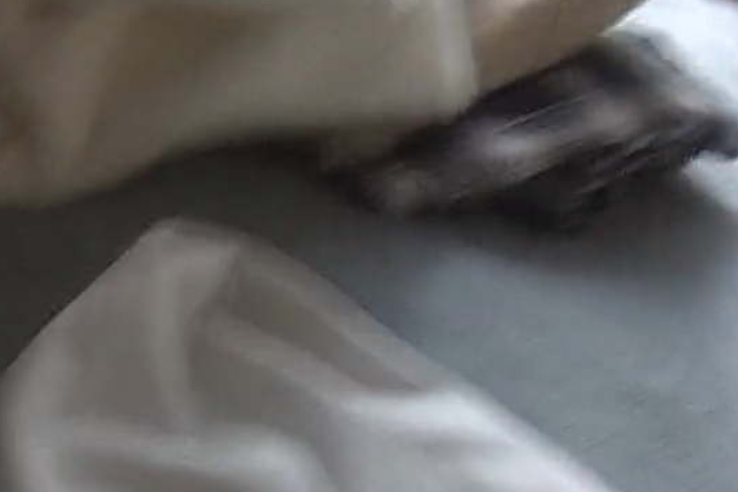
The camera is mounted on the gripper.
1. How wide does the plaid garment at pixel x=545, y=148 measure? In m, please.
Something like 0.072 metres.
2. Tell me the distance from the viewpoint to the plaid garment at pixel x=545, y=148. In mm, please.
The camera is 425 millimetres from the plaid garment at pixel x=545, y=148.
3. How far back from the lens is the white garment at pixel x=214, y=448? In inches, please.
Around 10.5 inches.
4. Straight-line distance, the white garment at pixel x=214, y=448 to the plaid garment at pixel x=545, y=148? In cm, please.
Somewhere around 23.8 centimetres.
